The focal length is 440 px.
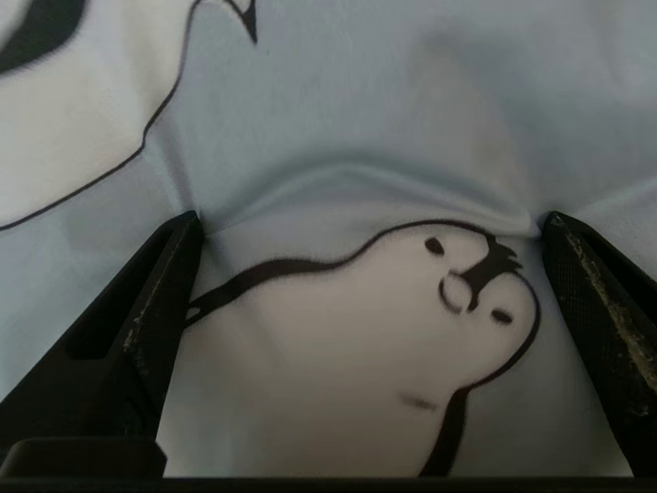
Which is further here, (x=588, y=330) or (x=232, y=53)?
(x=232, y=53)

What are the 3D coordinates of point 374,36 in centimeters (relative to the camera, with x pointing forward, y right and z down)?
(11.4, 1.2, -5.5)

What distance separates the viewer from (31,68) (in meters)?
0.120

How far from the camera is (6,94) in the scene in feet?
0.394

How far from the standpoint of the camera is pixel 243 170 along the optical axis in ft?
0.376

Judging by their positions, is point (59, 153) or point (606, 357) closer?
point (606, 357)

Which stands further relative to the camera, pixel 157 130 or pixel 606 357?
pixel 157 130

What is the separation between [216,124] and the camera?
4.68 inches

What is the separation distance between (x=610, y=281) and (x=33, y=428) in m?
0.105

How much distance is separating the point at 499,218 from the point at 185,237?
0.076 meters

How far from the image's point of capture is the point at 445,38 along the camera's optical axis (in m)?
0.112

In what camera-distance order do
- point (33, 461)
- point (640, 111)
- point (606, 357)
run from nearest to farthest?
point (33, 461)
point (606, 357)
point (640, 111)

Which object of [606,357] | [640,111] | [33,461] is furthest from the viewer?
[640,111]

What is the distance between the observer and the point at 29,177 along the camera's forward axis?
0.121 metres

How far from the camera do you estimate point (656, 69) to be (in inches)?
4.29

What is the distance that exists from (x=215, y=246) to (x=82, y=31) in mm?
70

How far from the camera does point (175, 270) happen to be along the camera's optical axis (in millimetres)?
100

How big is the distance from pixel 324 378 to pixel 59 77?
108 millimetres

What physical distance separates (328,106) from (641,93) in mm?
81

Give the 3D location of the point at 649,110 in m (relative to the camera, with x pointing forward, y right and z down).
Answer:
(0.109, 0.082, -0.035)

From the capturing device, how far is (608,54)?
11.0 centimetres

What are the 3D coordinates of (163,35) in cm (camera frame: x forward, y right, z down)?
(12.0, -4.5, -5.7)

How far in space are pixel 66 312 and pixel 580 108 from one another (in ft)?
0.469
